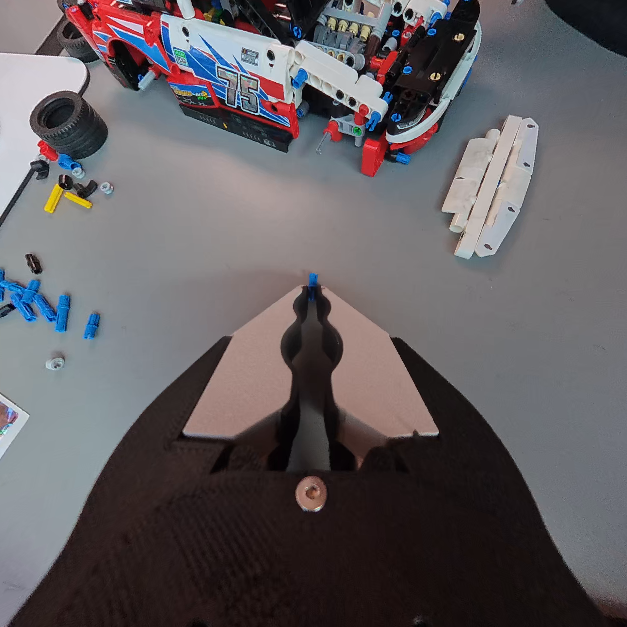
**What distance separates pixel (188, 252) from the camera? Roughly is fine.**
0.17 metres

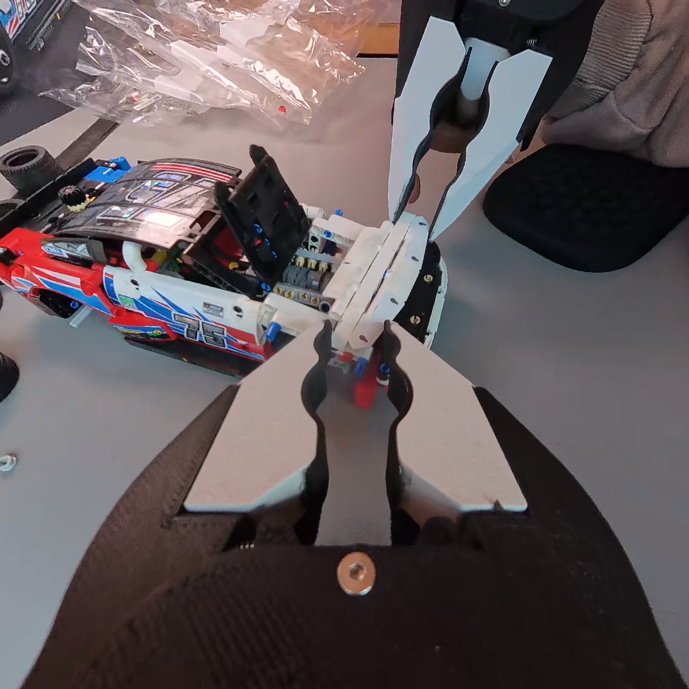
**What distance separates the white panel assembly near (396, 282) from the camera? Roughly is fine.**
0.17 metres

